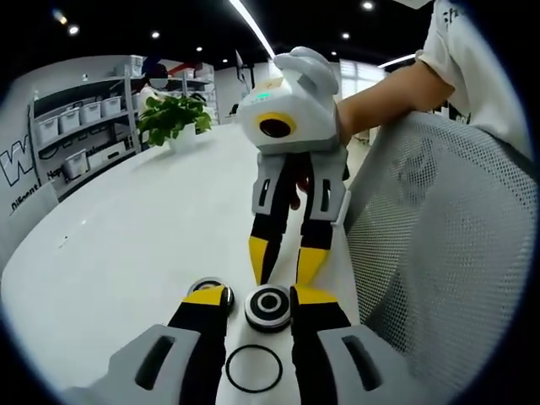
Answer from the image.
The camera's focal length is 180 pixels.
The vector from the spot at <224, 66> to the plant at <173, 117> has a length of 556.3 centimeters.
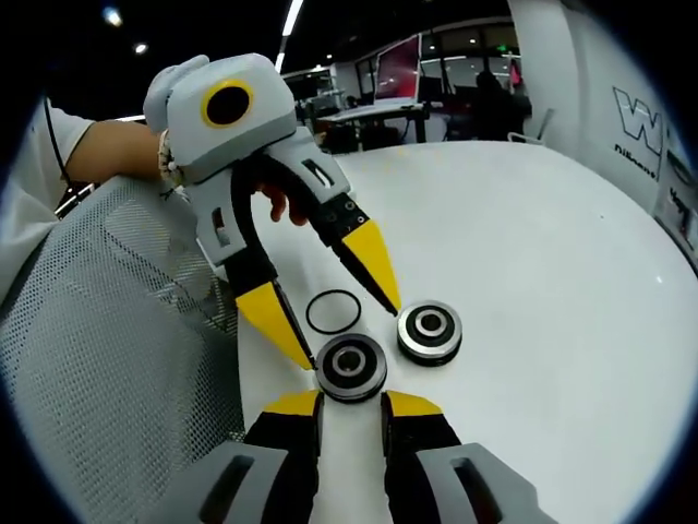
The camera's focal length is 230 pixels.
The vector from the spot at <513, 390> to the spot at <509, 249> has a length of 14.9 centimeters.
